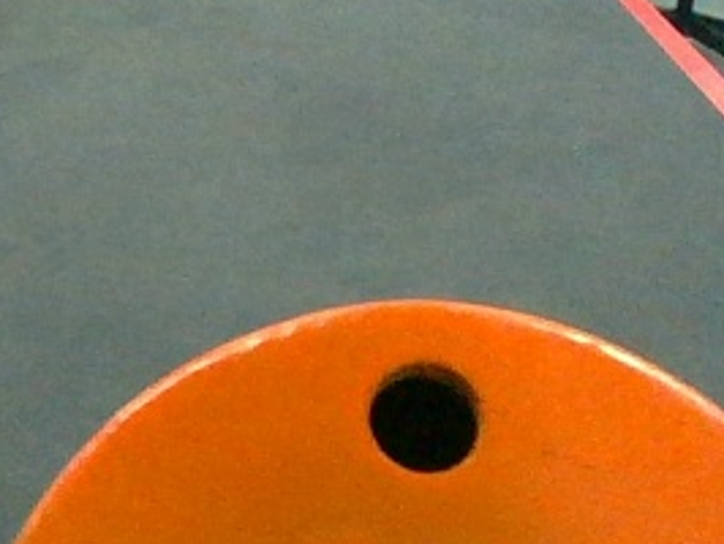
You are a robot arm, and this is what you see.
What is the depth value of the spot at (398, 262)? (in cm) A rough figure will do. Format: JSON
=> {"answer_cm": 60}
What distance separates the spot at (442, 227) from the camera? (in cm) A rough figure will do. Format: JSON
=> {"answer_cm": 65}
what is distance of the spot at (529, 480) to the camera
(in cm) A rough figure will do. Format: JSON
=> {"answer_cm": 8}
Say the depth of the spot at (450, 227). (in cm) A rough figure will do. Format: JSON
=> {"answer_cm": 65}
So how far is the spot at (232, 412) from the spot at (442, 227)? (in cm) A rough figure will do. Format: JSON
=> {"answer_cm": 57}
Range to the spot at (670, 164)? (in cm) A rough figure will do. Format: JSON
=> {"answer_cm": 76}
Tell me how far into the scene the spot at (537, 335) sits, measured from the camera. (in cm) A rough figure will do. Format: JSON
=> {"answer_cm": 8}
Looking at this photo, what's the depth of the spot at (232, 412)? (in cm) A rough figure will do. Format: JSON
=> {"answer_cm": 8}
